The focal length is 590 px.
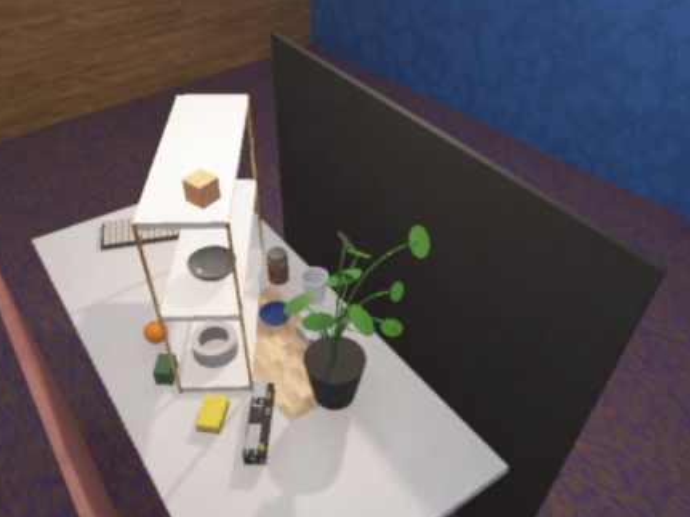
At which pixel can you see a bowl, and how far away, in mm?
[210,263], 1340 mm

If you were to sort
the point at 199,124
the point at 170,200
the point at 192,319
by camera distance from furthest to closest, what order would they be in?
the point at 199,124, the point at 192,319, the point at 170,200

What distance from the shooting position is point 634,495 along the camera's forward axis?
217.9 cm

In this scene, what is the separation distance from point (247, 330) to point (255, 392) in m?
0.222

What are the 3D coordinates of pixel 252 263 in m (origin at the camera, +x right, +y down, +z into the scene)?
(-0.274, 0.015, 1.722)

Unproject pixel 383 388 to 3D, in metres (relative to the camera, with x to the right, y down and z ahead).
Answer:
(0.092, 0.315, 1.406)

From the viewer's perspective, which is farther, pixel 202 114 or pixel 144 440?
pixel 202 114

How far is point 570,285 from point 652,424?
1539 mm

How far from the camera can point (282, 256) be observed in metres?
1.614

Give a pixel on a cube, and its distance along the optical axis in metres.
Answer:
(200, 188), 1.062 metres

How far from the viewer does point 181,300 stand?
4.111ft

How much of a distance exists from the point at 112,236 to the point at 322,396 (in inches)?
36.20

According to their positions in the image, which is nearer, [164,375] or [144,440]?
[144,440]

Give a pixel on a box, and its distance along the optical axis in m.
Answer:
(258,424), 1.272 m

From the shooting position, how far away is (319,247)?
2227 millimetres

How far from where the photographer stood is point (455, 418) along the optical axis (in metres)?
1.344

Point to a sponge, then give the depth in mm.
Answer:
(212, 413), 1308 mm

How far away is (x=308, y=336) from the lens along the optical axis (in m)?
1.473

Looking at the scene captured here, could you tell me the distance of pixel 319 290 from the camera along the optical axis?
1580mm

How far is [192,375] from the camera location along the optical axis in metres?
1.401

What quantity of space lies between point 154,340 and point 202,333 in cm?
12.8
